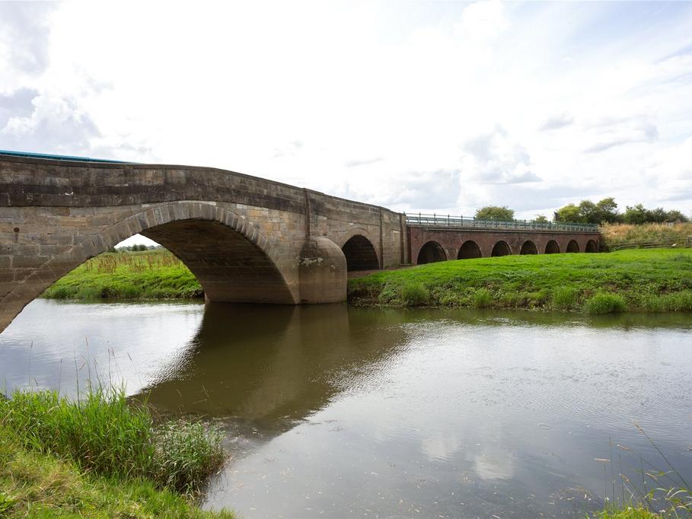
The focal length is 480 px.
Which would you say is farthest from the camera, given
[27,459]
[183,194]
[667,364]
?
[183,194]

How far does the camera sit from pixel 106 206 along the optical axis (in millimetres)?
10888

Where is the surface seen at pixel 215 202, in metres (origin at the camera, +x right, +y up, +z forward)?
(-3.95, 1.73, 14.45)

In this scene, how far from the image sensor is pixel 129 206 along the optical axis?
1151cm

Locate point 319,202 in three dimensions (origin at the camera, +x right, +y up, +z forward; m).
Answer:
(-1.14, 2.41, 20.57)

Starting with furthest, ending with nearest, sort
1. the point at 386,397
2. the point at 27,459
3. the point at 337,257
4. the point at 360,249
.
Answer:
the point at 360,249 > the point at 337,257 > the point at 386,397 > the point at 27,459

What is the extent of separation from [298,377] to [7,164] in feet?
22.7

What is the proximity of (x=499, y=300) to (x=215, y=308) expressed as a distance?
36.0 feet

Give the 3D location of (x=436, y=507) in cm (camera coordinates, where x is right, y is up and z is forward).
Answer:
(81, -222, 436)

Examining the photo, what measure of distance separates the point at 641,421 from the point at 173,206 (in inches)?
441

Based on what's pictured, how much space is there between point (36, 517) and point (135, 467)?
1515mm

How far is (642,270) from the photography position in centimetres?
1762

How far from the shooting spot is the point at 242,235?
15.9m

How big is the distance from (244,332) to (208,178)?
467 centimetres

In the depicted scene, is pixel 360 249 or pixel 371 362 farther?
pixel 360 249

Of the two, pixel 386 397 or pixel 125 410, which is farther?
pixel 386 397

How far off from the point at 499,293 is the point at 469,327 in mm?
4832

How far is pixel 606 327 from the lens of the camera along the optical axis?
12.7 m

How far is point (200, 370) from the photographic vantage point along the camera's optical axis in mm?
9473

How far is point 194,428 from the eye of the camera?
5523 millimetres

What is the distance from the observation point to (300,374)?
354 inches

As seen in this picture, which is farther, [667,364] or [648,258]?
[648,258]

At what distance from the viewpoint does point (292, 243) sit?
1867 centimetres
